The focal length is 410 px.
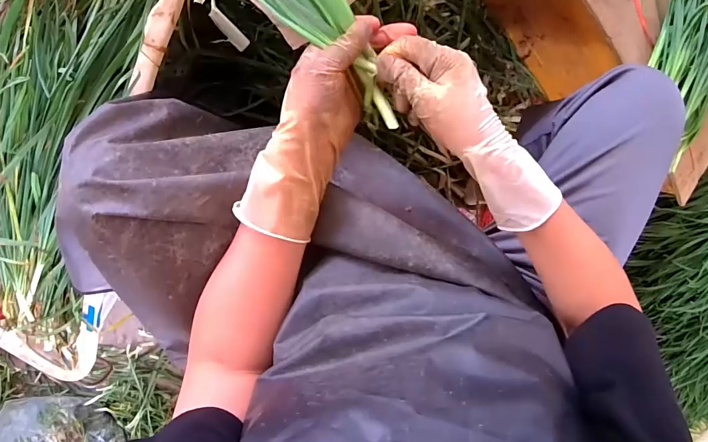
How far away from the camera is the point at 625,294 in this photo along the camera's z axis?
1.045ft

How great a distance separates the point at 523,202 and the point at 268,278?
22.6 centimetres

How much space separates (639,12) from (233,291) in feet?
2.197

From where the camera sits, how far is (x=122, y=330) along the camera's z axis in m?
0.886

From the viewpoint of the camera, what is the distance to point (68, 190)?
0.928 feet

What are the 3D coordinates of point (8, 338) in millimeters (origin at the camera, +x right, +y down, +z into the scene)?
(-558, 210, 465)

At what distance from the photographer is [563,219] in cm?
32.3

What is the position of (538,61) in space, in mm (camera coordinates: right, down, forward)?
(376, -314, 715)

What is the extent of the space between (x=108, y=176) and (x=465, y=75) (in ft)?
0.980

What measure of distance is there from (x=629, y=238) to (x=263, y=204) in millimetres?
404

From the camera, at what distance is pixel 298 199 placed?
338mm

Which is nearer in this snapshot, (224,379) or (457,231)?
(224,379)

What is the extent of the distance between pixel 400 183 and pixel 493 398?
0.294m

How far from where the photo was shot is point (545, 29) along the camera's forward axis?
62.6cm

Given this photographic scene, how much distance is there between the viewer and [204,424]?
257 mm

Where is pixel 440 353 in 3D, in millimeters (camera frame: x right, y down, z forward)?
(57, 88, 254)

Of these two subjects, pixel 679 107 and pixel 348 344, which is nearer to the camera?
pixel 348 344

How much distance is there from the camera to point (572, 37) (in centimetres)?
57.6

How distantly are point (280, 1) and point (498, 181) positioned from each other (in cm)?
25.0

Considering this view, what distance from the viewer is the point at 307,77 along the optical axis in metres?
0.310
